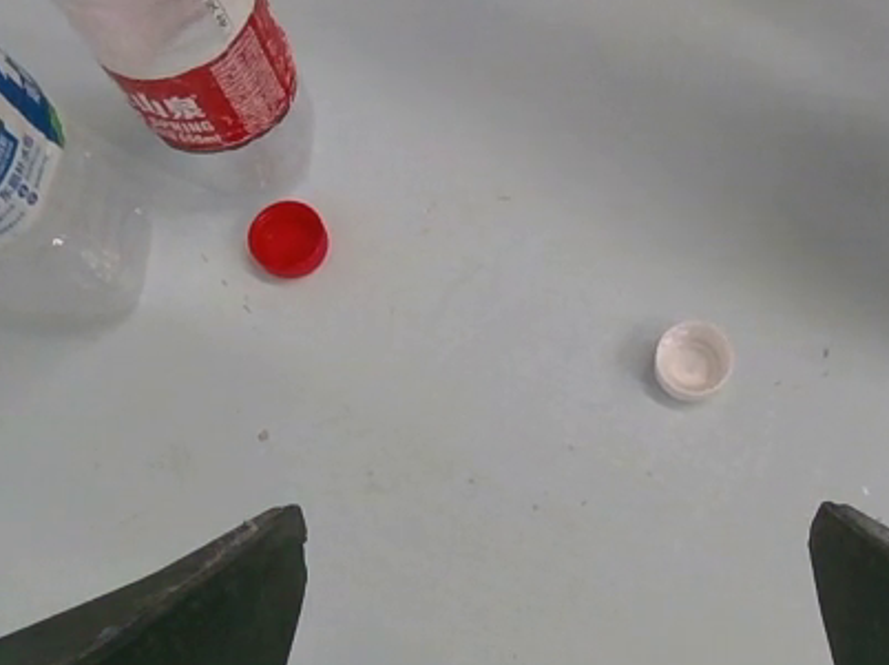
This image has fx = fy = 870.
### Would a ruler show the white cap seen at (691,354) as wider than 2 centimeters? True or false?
True

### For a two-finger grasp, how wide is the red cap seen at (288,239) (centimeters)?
Roughly 3.3 centimeters.

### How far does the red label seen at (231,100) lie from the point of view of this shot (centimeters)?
Approximately 31.0 centimeters.

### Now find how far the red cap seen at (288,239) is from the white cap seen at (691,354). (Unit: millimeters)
My estimate is 176 millimeters.

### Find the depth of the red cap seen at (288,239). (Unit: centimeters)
Somewhere near 36.4 centimeters.

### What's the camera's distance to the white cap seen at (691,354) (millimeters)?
I'd estimate 357 millimeters.

